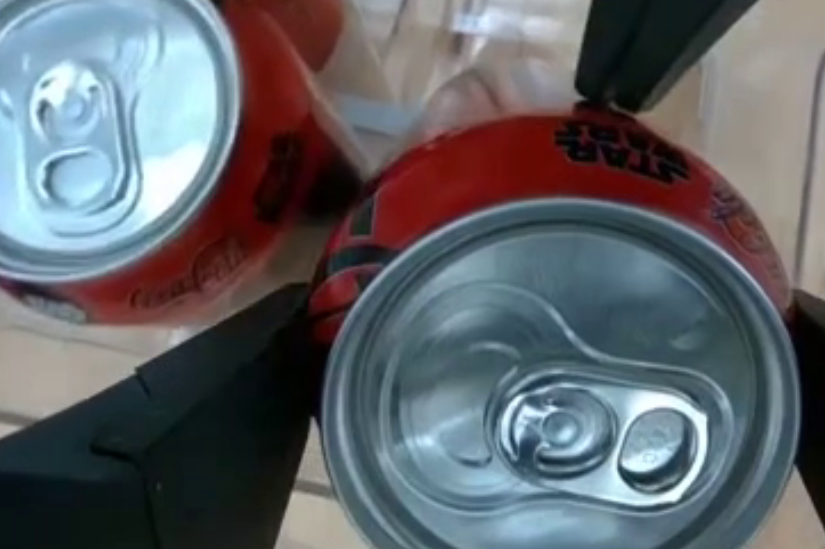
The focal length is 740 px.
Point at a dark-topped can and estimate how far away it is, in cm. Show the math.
Pixel: (559, 406)
Endpoints: (327, 378), (786, 340)
Span in the image = sqrt((786 - 327)**2 + (378 - 340)**2) = 461 px
Physical span ~ 5.1 cm
Depth = focal length * physical span / span in the image = 740 * 5.1 / 461 = 8.2 cm
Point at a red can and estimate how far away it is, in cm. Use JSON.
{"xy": [124, 151], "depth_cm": 11.1}
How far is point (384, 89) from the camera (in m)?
0.246
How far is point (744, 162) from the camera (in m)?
0.236
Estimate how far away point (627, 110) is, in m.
0.105
